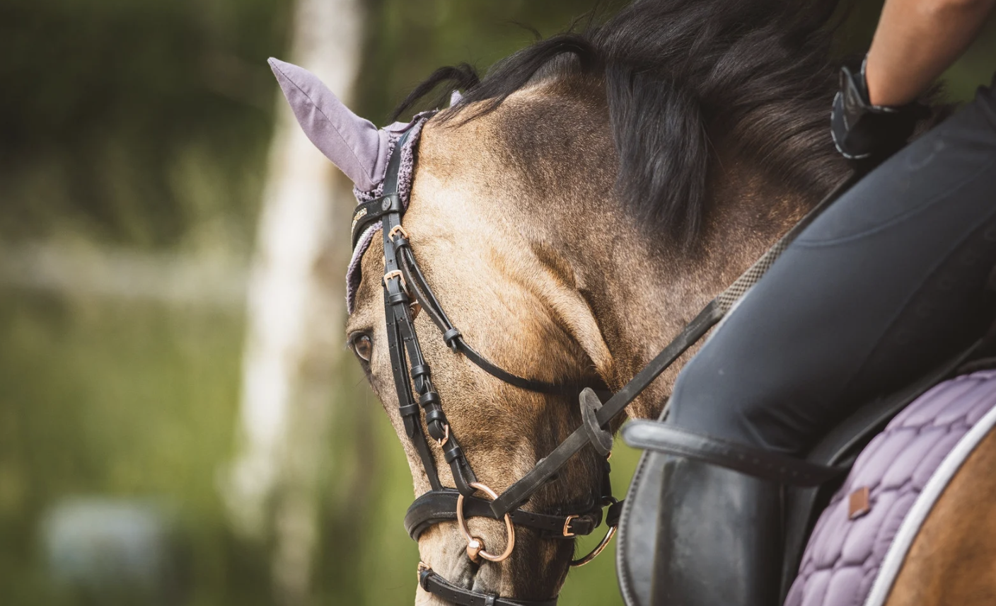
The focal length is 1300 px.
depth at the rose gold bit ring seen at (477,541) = 121 cm
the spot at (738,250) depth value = 113 cm
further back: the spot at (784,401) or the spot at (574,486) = The spot at (574,486)
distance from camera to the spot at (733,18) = 120 cm
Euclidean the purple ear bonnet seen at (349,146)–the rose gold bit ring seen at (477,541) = 39 cm
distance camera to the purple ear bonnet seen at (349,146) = 124 cm
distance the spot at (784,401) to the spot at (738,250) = 21 cm
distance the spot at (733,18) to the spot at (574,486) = 46 cm
